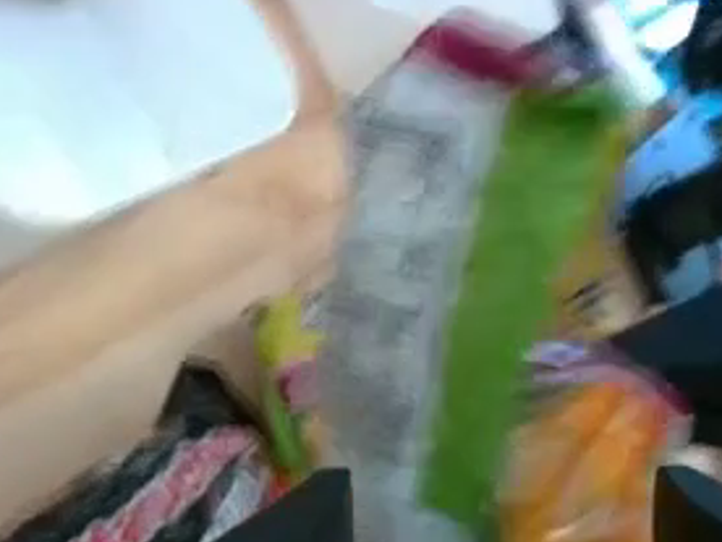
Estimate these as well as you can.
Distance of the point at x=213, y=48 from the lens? Around 35.0cm.
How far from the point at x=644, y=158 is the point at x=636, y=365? About 55.6cm, straight-line.
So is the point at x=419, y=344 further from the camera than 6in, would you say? no
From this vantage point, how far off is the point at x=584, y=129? Its depth is about 11.6cm.
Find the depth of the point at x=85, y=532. Roughly 26.4cm.
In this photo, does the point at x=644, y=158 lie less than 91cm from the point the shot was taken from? yes
